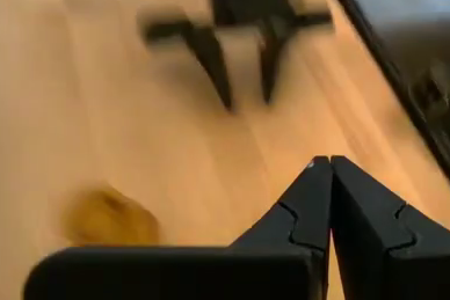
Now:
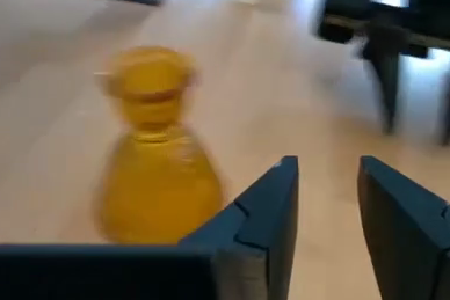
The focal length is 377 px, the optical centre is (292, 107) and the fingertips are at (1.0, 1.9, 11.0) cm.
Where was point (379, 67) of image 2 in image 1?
[209, 69]
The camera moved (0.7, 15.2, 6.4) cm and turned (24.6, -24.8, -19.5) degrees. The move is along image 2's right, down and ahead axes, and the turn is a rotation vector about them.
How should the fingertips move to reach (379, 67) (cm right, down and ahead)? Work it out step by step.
Same point in image 1: (209, 69)
Lens distortion: small
With the camera's turn undone = (209, 69) rotated by (-24.6, 24.8, 19.5) degrees = (363, 237)
Shift in y = 237 - 67 = 170 px
Pixels from centre = 237 - 107 = 130 px
Depth = (focal length * move down - pixels from centre * move ahead) / shift = (377 * 15.2 - 130 * 6.4) / 170 = (5730.4 - 832) / 170 = 4898.4 / 170 = 28.8 cm
Right of the camera = (x - centre x) * depth / focal length = (379 - 292) * 28.8 / 377 = 6.6 cm
Down from the camera = (y - centre y) * depth / focal length = (67 - 107) * 28.8 / 377 = -3.1 cm
From the fingertips = (right, down, depth) - fingertips = (6.6, -3.1, 28.8) - (1.0, 1.9, 11.0) = (5.6, -5.0, 17.8) cm
Would closing now pinch that exact spot? no
